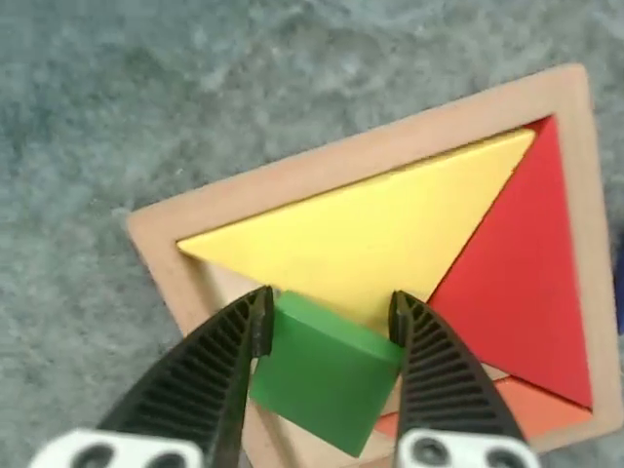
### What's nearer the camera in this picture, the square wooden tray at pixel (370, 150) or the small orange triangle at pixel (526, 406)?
The square wooden tray

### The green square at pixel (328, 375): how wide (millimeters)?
32 mm

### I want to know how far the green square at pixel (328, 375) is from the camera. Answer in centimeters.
11.5 cm

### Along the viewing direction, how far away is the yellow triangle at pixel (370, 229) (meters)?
0.118 m

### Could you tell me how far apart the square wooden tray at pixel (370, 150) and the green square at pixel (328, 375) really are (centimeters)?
6.0 cm

